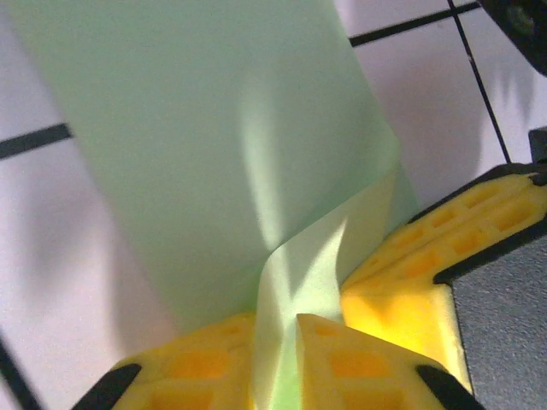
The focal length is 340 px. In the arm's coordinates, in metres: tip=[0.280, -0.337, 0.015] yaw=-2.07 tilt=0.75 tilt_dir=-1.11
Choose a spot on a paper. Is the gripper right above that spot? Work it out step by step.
Paper: pixel (226, 121)
Going straight down, the gripper lands at: (269, 326)
Gap right in the image ≈ -0.015 m
Gap up in the image ≈ 0.059 m
Image right, in the arm's axes = (cos(yaw), sin(yaw)) = (cos(-2.07), sin(-2.07)) = (-0.479, -0.878)
Image up, in the arm's axes = (-sin(yaw), cos(yaw)) = (0.878, -0.479)
Move = gap right × image right + gap up × image up = -0.015 × (-0.479, -0.878) + 0.059 × (0.878, -0.479) = (0.059, -0.015) m
Target = tip + move = (0.280, -0.337) + (0.059, -0.015) = (0.339, -0.352) m
Length of the move = √(0.059² + (-0.015)²) = 0.061 m
Lined up (within 0.02 m)? 0.061 ≥ 0.02, so no
